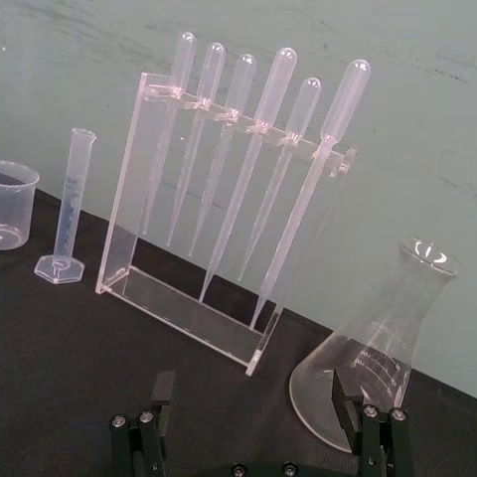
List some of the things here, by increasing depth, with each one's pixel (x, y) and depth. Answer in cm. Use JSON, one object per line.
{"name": "plastic transfer pipette", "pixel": [353, 83], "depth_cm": 24.2}
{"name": "plastic transfer pipette", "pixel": [285, 60], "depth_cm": 24.7}
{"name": "plastic transfer pipette", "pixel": [302, 110], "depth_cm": 25.8}
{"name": "clear glass beaker", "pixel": [372, 353], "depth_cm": 25.9}
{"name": "plastic transfer pipette", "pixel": [240, 83], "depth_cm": 26.5}
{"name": "plastic transfer pipette", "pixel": [213, 66], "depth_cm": 26.7}
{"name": "plastic transfer pipette", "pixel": [182, 64], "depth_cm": 27.4}
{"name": "plastic transfer pipette", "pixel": [61, 266], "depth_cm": 35.2}
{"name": "clear acrylic pipette rack", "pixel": [152, 269], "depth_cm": 40.6}

